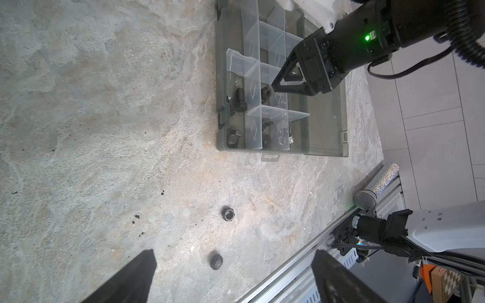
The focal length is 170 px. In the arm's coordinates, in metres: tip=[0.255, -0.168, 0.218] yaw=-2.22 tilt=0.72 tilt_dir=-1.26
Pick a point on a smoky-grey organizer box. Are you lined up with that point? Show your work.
Smoky-grey organizer box: at (276, 26)
Going straight down, the gripper lands at: (175, 207)
Error right in the image ≈ 0.190 m
Error up in the image ≈ 0.347 m
Image right, in the arm's axes = (cos(yaw), sin(yaw)) = (cos(-2.22), sin(-2.22)) = (-0.605, -0.797)
Image up, in the arm's axes = (-sin(yaw), cos(yaw)) = (0.797, -0.605)
Move = error right × image right + error up × image up = 0.190 × (-0.605, -0.797) + 0.347 × (0.797, -0.605) = (0.162, -0.361) m
Target = tip + move = (0.255, -0.168) + (0.162, -0.361) = (0.417, -0.529) m
Length of the move = √(0.162² + (-0.361)²) = 0.396 m
Lined up (within 0.02 m)? 0.396 ≥ 0.02, so no
